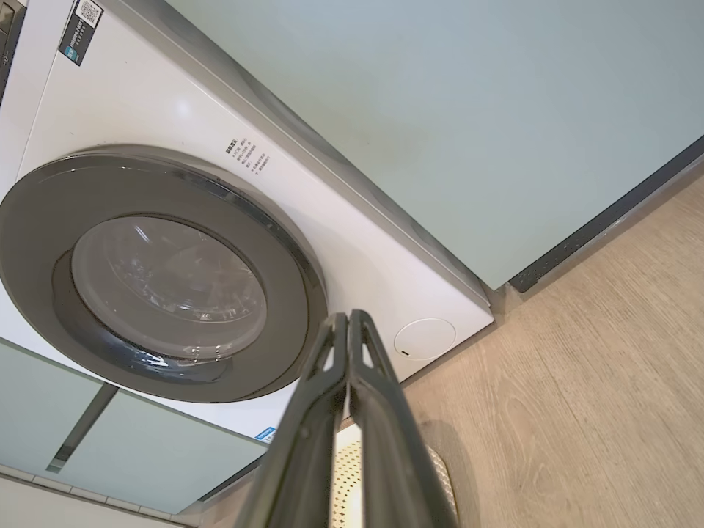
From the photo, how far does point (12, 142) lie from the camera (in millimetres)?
419

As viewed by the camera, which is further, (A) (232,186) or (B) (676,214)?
(B) (676,214)

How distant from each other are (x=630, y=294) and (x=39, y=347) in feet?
3.195

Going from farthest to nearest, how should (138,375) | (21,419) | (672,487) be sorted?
(21,419), (138,375), (672,487)

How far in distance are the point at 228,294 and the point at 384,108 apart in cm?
37.6

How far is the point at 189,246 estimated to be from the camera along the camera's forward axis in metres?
0.514

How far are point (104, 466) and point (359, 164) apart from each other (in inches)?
41.29

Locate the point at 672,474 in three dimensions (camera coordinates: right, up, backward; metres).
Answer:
(0.345, -0.226, -0.373)

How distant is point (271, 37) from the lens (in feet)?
1.220

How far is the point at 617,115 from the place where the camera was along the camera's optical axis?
1.462 feet

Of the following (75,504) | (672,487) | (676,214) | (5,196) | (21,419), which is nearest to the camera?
(672,487)

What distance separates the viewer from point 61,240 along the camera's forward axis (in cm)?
47.3

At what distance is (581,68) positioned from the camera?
1.347ft

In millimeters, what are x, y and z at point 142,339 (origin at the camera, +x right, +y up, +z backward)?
(-377, -137, -635)

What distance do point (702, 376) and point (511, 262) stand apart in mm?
261

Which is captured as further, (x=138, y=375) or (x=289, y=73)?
(x=138, y=375)

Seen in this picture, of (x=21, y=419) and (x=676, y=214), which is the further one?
(x=21, y=419)

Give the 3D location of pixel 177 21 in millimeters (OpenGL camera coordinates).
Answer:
(-184, 255, -363)

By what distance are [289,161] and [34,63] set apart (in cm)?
29.7

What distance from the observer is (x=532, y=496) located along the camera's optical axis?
464 millimetres

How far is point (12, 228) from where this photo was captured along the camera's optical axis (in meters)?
0.448

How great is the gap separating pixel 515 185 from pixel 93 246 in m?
0.602

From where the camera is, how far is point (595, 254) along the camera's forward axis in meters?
0.593
